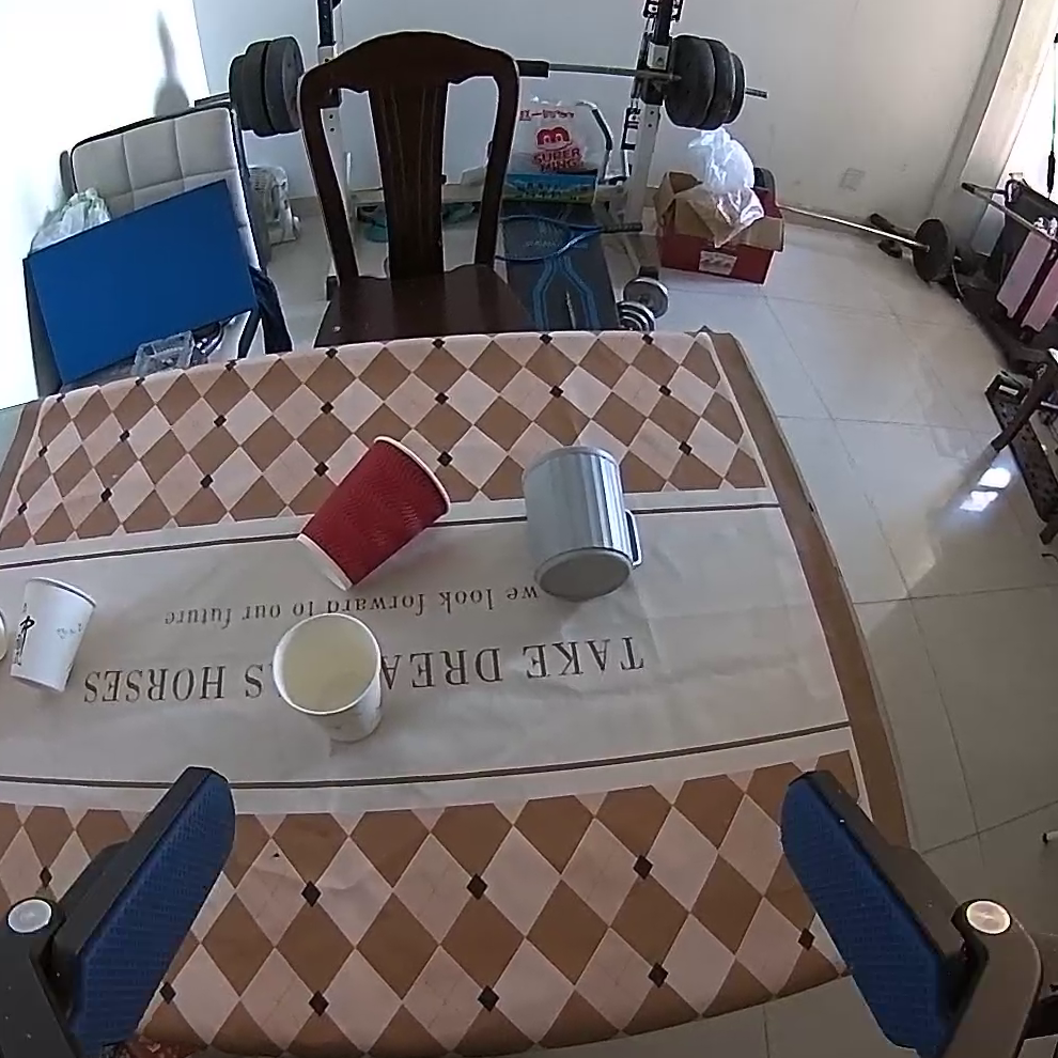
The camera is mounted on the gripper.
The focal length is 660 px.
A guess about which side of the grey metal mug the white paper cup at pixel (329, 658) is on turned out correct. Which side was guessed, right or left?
left
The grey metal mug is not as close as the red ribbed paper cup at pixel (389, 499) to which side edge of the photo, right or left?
left
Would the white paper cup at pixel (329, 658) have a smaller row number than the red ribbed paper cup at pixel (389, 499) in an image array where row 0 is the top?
no
